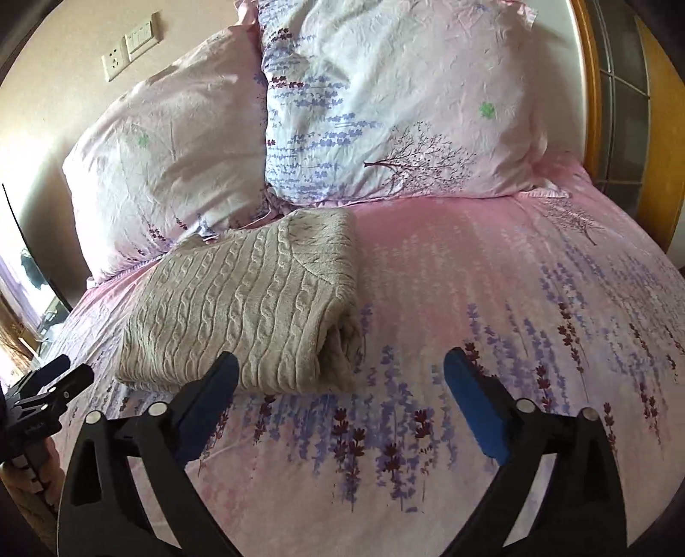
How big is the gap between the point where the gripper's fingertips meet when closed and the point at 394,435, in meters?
0.07

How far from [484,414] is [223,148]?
0.41 m

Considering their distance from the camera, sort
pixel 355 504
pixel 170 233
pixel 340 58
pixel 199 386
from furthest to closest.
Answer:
pixel 170 233, pixel 340 58, pixel 355 504, pixel 199 386

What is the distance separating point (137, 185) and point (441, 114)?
45.0 centimetres

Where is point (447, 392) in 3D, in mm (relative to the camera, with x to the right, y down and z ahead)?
(70, 76, 155)

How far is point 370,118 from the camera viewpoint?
28.0cm

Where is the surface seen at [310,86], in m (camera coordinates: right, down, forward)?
(-0.041, -0.247, 0.273)

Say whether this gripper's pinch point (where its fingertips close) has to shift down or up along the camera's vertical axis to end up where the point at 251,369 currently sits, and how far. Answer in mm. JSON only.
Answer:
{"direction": "down", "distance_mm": 20}

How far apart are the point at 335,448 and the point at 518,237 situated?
281mm

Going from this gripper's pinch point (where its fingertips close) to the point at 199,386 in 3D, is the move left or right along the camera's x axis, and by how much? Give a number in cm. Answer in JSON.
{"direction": "left", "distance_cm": 5.2}

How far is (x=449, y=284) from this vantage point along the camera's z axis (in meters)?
0.23

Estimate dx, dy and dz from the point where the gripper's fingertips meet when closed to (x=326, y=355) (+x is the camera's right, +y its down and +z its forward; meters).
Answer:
(-0.011, 0.014, 0.038)

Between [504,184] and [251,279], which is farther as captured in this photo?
[504,184]

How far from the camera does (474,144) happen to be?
269 millimetres

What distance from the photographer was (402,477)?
119 mm

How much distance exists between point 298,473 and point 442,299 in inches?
6.97

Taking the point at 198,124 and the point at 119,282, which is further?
the point at 119,282

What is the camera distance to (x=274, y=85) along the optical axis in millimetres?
275

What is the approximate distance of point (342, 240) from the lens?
227 millimetres

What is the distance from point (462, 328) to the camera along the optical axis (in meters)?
0.19

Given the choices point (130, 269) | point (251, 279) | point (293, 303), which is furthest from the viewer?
point (130, 269)

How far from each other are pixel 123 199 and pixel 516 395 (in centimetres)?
55.3

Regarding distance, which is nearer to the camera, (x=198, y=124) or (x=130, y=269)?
(x=198, y=124)

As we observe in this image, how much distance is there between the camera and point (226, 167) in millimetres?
340

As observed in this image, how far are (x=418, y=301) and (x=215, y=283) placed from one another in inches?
7.04

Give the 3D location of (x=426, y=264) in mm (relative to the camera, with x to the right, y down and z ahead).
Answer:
(84, -14, 255)

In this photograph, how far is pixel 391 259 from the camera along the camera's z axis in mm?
272
